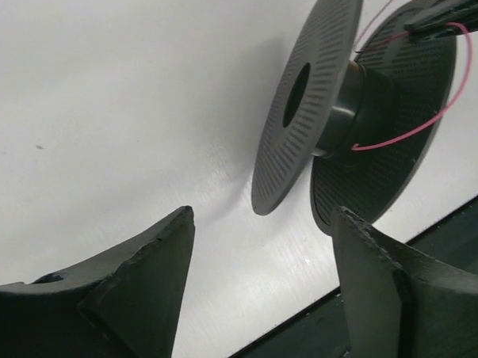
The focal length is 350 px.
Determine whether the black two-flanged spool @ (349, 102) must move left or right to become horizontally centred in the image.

left

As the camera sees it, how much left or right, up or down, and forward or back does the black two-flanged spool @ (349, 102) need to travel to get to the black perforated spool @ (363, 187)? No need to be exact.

right 0.01 m, down 0.06 m, forward 0.00 m

